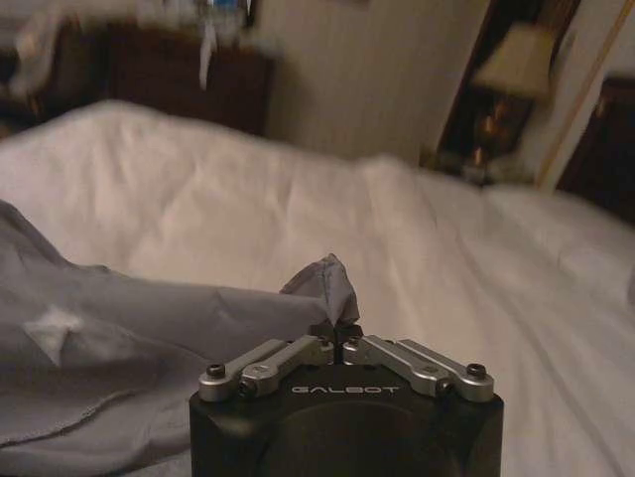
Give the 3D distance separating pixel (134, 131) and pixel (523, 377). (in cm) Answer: 136 centimetres.
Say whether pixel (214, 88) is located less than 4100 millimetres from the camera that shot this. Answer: Yes.
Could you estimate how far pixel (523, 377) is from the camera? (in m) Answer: 0.57 metres.
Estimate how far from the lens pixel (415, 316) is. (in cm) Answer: 72 centimetres.
